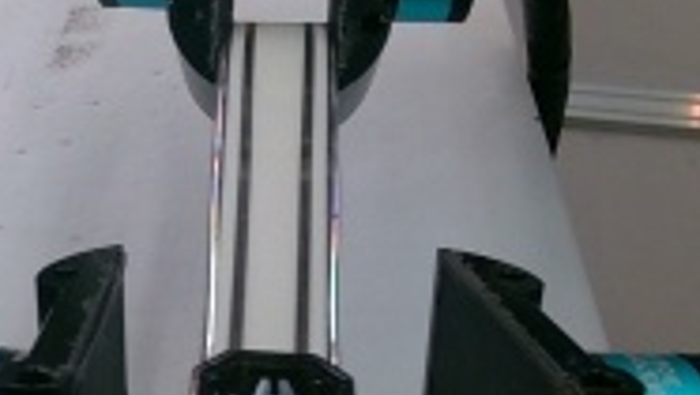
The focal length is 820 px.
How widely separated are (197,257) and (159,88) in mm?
101

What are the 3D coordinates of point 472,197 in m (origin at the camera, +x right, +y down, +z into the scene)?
(0.047, 0.001, 0.344)

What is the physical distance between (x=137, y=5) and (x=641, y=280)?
3.478 feet

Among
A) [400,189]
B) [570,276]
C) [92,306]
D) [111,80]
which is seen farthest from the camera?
[111,80]

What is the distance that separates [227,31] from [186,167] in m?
0.208

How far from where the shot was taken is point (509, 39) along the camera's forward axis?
1.380 ft

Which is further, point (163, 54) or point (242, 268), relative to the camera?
point (163, 54)

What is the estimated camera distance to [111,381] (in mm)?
91

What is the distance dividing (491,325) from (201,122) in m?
0.280

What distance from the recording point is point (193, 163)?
1.113 feet

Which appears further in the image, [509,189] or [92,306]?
[509,189]

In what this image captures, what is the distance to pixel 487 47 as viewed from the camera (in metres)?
0.415

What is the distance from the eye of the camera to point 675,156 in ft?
4.187

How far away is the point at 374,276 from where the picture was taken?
311 millimetres

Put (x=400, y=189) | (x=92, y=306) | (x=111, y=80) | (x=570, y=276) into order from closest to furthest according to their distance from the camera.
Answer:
(x=92, y=306) < (x=570, y=276) < (x=400, y=189) < (x=111, y=80)

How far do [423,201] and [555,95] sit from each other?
86mm

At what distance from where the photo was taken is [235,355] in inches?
3.65

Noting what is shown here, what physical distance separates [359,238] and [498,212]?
2.28 inches

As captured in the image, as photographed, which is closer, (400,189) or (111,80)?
(400,189)

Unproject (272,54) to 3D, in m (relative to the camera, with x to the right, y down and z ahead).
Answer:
(-0.013, -0.023, 0.135)

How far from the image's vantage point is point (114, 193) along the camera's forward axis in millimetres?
323

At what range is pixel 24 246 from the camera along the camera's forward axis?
298 millimetres

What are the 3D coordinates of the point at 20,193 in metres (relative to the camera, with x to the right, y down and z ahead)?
(-0.133, -0.002, 0.317)
